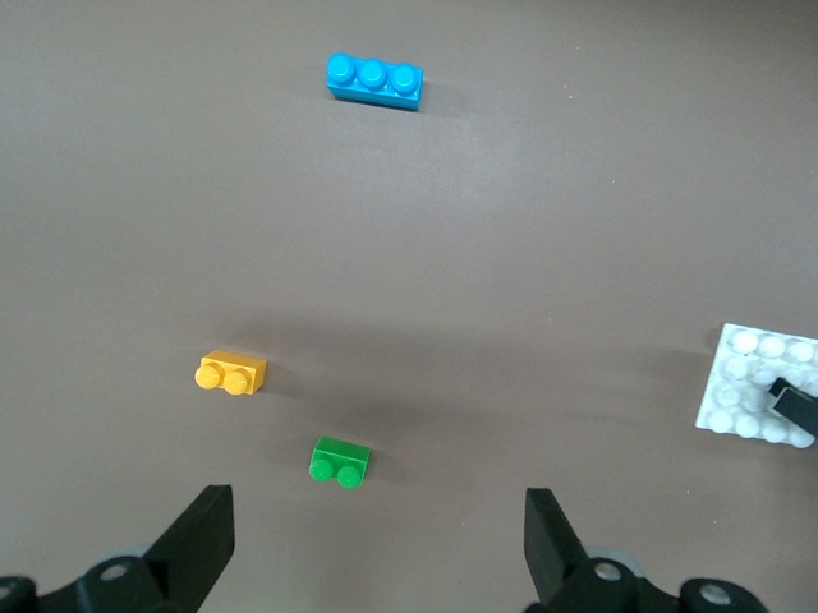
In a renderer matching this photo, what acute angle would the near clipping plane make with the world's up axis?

about 81 deg

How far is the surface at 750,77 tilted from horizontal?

about 0 deg

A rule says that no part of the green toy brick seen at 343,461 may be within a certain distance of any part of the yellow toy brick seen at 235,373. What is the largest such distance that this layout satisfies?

about 0.093 metres

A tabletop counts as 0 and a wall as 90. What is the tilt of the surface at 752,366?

about 4 deg

